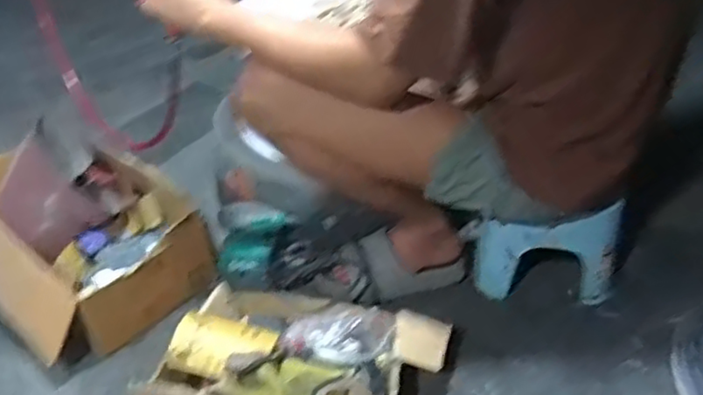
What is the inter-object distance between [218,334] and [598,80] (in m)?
0.726

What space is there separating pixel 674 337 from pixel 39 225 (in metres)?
1.101

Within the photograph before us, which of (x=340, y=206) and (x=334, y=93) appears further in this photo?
(x=340, y=206)

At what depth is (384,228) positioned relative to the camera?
3.679 ft

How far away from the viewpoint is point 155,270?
1.067 metres

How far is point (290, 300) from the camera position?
107.6 cm

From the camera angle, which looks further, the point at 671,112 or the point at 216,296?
the point at 671,112

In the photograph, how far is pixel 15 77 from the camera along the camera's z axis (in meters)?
1.987

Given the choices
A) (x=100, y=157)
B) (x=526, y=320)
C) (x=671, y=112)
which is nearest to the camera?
(x=526, y=320)

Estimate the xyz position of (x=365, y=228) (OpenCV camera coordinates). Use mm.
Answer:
(25, 54, 1118)

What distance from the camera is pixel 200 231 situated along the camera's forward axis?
113.6cm

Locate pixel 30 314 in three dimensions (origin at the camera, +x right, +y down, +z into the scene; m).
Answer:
(-0.507, 0.184, 1.016)

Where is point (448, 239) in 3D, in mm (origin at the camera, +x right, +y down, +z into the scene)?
(171, 74, 1141)

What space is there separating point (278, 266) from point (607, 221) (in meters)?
0.578

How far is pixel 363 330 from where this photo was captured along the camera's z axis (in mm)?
992

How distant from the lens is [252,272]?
3.811ft

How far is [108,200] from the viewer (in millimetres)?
1248

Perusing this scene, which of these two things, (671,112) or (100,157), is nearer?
(100,157)

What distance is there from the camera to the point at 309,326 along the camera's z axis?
3.301 ft

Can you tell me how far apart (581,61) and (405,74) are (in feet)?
1.313

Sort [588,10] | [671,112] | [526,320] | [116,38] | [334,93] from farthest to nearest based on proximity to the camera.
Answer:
[116,38] → [671,112] → [526,320] → [588,10] → [334,93]

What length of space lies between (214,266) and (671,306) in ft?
2.616

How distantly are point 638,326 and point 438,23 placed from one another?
2.053 feet
